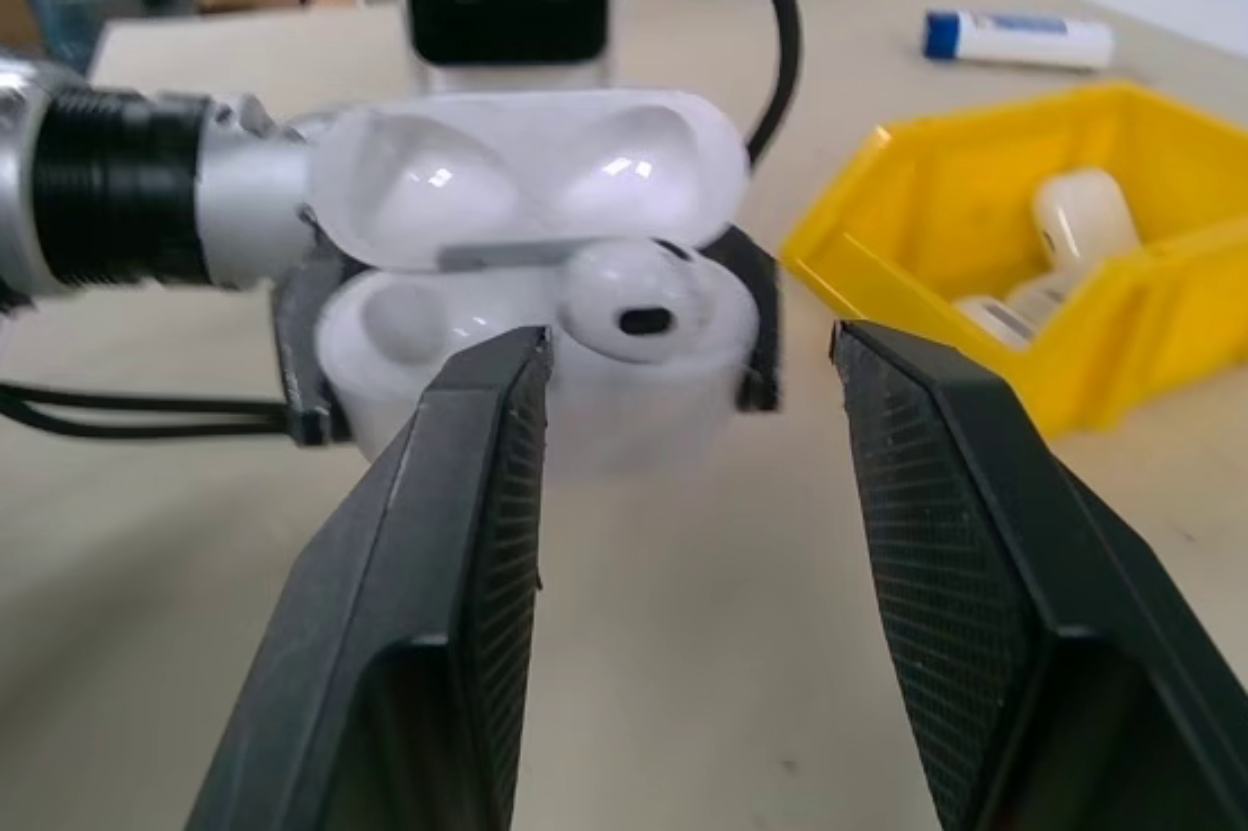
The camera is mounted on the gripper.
Prompt: Teleop here, how wide is the earbud seen at (634, 293) so I can set the jaws?
Response: 2.1 centimeters

